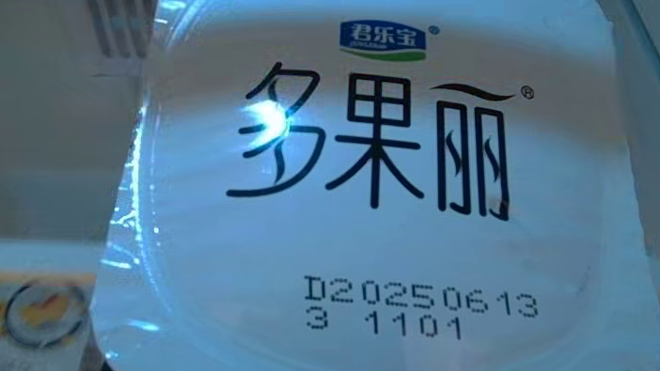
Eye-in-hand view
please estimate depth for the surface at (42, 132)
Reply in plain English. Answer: The surface at (42, 132) sits 0.397m from the camera.
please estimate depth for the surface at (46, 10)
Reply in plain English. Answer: The surface at (46, 10) sits 0.335m from the camera.
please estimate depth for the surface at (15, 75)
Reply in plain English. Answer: The surface at (15, 75) sits 0.366m from the camera.
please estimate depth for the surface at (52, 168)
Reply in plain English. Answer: The surface at (52, 168) sits 0.413m from the camera.
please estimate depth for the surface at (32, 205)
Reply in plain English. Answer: The surface at (32, 205) sits 0.399m from the camera.
